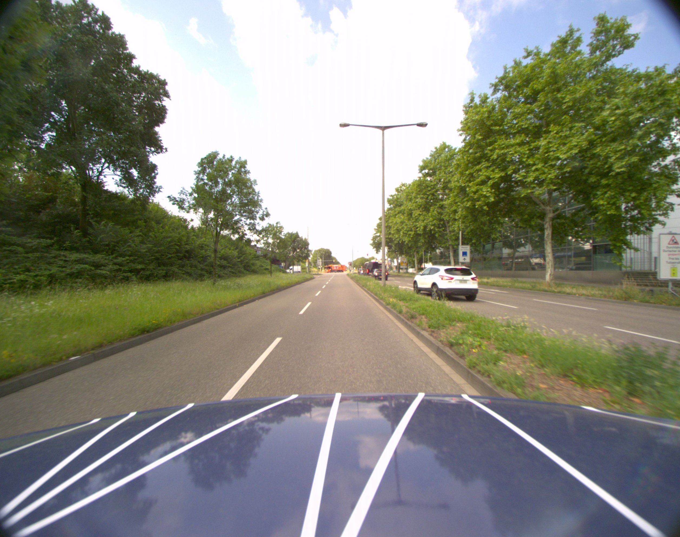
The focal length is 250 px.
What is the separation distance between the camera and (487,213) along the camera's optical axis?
60.5ft

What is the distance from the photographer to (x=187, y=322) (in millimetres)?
7380

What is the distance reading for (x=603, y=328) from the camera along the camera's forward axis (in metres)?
6.88

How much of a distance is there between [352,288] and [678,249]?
1773 cm

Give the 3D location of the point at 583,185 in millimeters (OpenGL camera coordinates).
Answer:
(16676, 5648, -16983)

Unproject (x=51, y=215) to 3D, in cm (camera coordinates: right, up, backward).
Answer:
(-1441, 262, -1222)

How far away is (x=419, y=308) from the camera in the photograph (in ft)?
27.2

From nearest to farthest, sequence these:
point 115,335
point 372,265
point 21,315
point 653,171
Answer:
point 115,335 < point 21,315 < point 653,171 < point 372,265

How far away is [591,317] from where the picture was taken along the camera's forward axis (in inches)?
334

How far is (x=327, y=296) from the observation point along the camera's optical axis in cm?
1475

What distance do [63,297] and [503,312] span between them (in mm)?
15856

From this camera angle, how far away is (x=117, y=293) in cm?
1080

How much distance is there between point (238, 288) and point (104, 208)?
866 cm

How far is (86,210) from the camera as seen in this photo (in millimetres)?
13948

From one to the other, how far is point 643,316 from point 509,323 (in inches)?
247

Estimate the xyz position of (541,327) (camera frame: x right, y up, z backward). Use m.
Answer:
(5.61, -1.64, -6.87)

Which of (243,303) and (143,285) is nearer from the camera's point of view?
(243,303)

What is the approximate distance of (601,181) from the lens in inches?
558

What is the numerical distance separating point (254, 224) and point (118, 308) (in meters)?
10.2

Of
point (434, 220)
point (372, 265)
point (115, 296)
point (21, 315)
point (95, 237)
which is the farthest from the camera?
point (372, 265)

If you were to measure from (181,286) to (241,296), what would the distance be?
5.51 meters

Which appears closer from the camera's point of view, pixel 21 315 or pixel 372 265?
pixel 21 315

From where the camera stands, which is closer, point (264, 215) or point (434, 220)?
point (264, 215)
